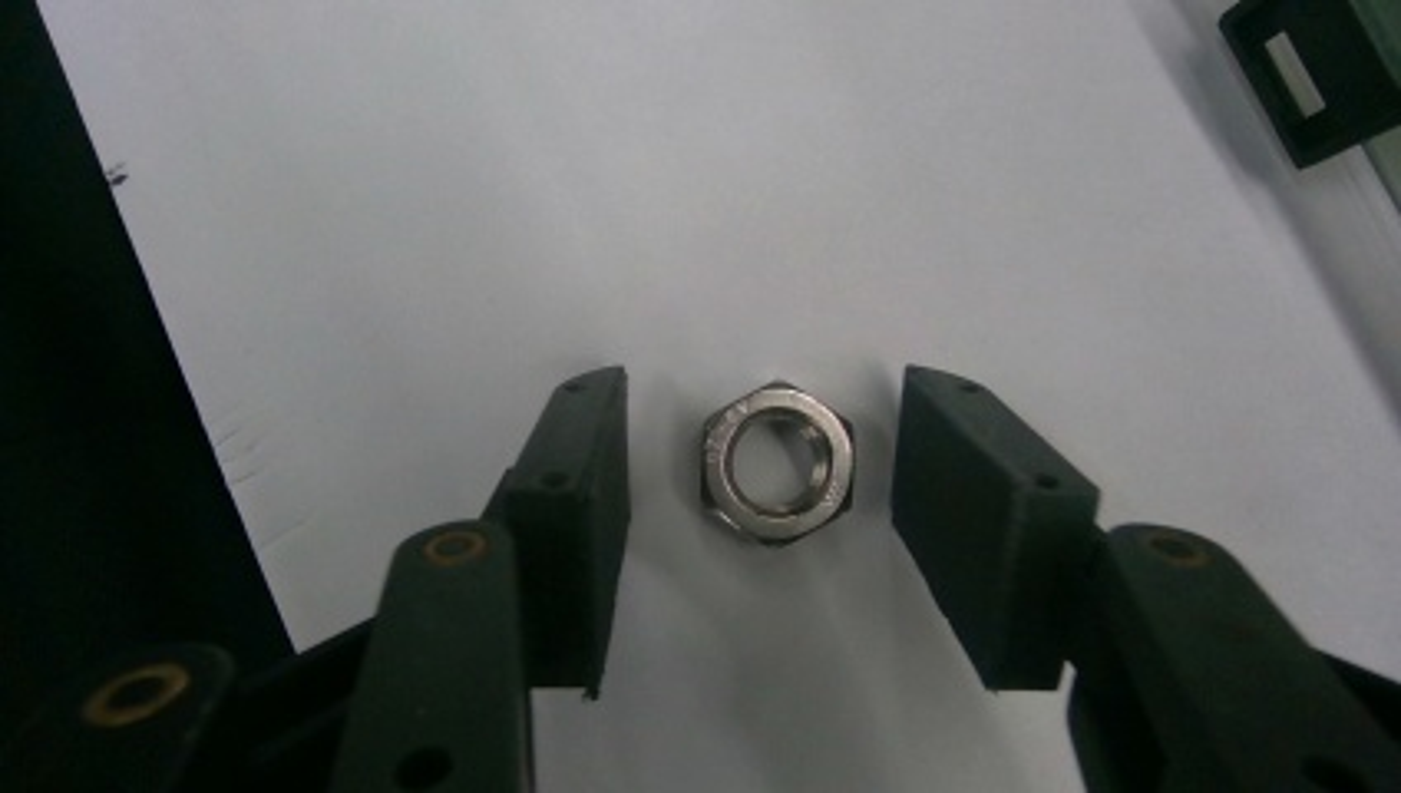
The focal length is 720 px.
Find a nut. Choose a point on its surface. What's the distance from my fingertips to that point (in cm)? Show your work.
Where the fingertips would meet: at (756, 437), depth ≈ 11.2 cm
Nut: at (774, 523), depth ≈ 9.9 cm
Ahead = object depth - fingertip depth = 9.9 - 11.2 = -1.3 cm
Right of the fingertips ≈ 0.2 cm
Down from the fingertips ≈ 1.1 cm
Total distance = √(ahead² + right² + down²) = √((-1.3)² + 0.2² + 1.1²) = 1.7 cm
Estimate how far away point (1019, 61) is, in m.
0.115
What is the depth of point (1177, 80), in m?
0.114
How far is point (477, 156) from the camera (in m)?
0.115
